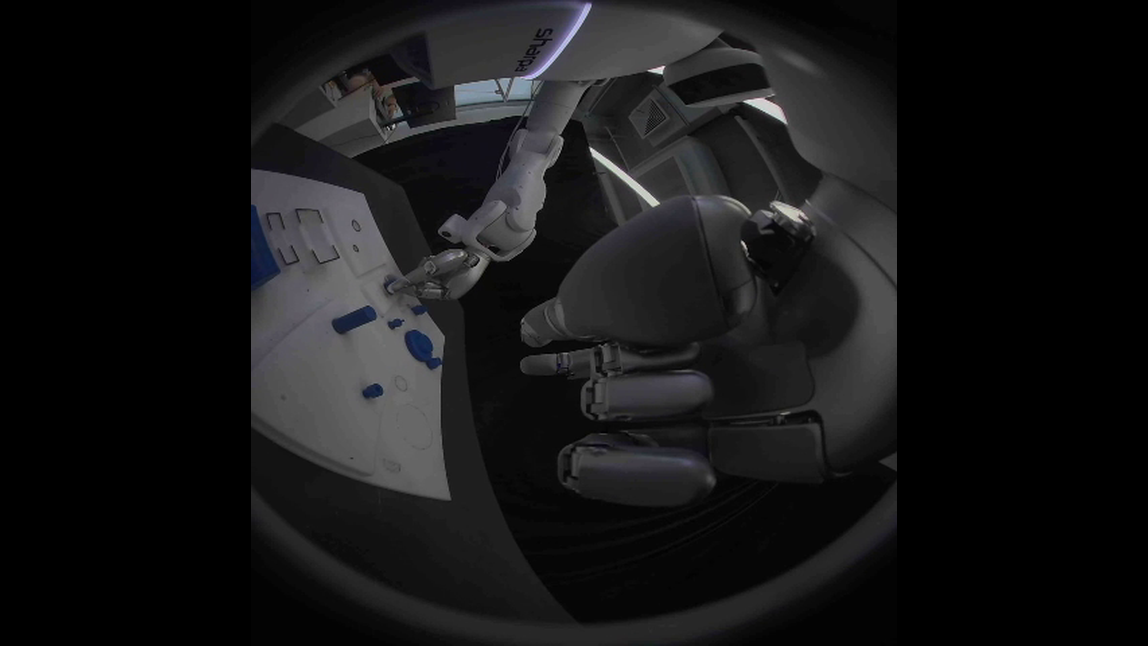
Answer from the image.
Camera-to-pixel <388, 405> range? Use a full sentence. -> In this image, the depth of pixel <388, 405> is roughly 0.159 m.
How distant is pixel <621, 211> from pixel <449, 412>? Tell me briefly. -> The distance of pixel <449, 412> from pixel <621, 211> is about 3.147 m.
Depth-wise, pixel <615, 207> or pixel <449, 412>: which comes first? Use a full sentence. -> Between pixel <449, 412> and pixel <615, 207>, the nearer to the camera turns out to be pixel <449, 412>.
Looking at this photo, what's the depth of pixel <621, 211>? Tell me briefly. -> In camera coordinates, pixel <621, 211> has a depth of 2.548 m.
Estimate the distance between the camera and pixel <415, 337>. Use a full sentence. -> Relative to the camera, pixel <415, 337> sits at a depth of 0.275 m.
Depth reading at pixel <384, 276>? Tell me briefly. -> The distance between the lens and pixel <384, 276> is 0.250 m.
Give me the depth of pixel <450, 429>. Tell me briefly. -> The photo places pixel <450, 429> at a depth of 0.261 m.
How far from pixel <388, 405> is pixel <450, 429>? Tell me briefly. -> distance from pixel <450, 429> to pixel <388, 405> is roughly 0.135 m
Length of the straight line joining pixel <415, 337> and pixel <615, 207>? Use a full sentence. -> Measured point to point, pixel <415, 337> and pixel <615, 207> are 3.068 m apart.
